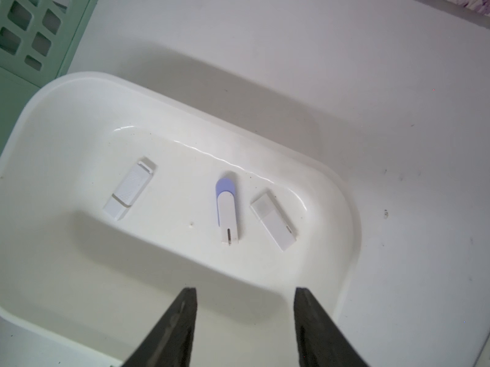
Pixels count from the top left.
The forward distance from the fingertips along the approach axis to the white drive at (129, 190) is 4.4 inches.
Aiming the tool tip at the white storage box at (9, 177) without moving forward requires 6.7 inches to the left and 0.9 inches up.
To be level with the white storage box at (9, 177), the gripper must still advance 2.9 inches.
